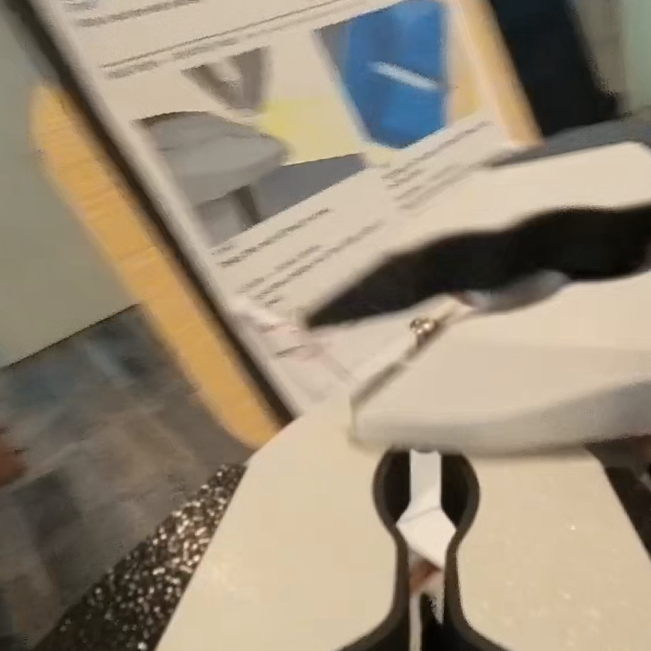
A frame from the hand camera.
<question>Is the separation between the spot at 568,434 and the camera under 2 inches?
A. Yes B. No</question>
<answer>B</answer>
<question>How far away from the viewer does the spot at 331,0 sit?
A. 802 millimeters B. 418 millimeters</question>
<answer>B</answer>
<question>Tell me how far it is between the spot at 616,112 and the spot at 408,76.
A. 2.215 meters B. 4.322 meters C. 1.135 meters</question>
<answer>B</answer>
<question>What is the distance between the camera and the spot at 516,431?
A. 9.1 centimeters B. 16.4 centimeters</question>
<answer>A</answer>
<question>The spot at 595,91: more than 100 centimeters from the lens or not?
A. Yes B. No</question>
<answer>A</answer>
